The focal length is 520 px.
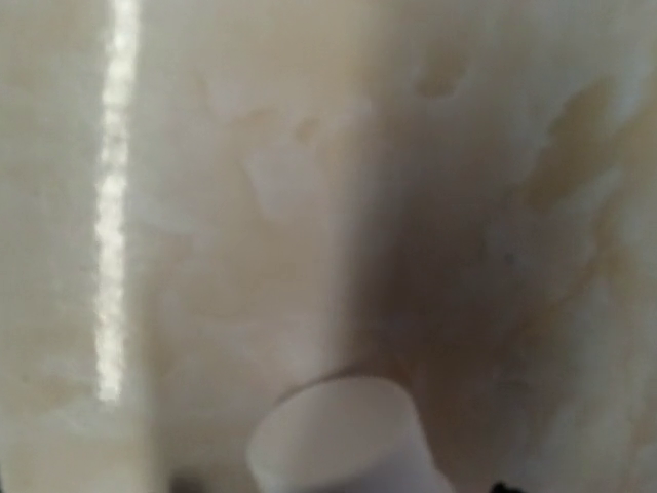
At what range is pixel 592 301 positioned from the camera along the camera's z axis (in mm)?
99

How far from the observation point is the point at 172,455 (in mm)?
99

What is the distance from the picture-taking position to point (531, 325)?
99 mm

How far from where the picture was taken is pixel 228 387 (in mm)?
96

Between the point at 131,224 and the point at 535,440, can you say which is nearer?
the point at 131,224

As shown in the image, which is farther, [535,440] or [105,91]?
[535,440]

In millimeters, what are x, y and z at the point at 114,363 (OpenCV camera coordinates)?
(-39, 22, 92)

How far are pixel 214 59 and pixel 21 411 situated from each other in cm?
7.7

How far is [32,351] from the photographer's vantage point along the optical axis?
90 millimetres

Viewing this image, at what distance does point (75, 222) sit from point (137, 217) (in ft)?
0.037

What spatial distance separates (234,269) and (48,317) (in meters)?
0.036

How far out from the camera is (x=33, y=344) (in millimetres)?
90

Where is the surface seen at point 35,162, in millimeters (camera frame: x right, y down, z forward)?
(-49, -14, 82)

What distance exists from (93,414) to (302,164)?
6.2 centimetres

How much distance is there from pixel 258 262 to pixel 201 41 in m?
0.038

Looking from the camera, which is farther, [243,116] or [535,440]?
[535,440]

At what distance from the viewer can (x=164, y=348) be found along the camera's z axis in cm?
9.3

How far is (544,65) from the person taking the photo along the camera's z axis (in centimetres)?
8.6

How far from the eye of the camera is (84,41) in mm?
78

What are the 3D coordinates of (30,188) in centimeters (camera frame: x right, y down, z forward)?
(-5.1, -1.0, 8.3)

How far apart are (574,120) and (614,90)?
1.1 centimetres
